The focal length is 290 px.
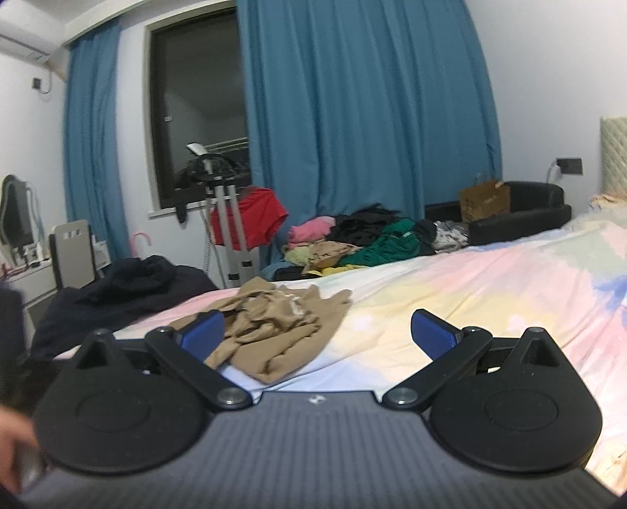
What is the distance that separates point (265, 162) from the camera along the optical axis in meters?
1.586

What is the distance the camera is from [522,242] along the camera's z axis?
2.125 feet

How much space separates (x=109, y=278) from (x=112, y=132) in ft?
5.618

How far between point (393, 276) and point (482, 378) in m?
0.595

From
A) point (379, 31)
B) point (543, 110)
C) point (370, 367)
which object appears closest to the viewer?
point (370, 367)

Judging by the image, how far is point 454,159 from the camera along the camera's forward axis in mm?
1699

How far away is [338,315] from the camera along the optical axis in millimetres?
477

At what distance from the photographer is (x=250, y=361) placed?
359 millimetres

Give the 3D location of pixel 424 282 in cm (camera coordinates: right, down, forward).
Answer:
(21.8, 7.9, 57.2)

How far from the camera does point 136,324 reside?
54.3 cm

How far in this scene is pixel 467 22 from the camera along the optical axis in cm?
144.3

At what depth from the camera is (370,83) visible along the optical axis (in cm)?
154.8

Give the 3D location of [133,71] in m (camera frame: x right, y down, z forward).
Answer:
(-1.385, -1.285, 1.547)

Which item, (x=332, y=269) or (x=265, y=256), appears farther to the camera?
(x=265, y=256)

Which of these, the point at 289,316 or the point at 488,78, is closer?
the point at 289,316

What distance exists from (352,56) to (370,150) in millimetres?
614

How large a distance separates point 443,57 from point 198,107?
67.70 inches
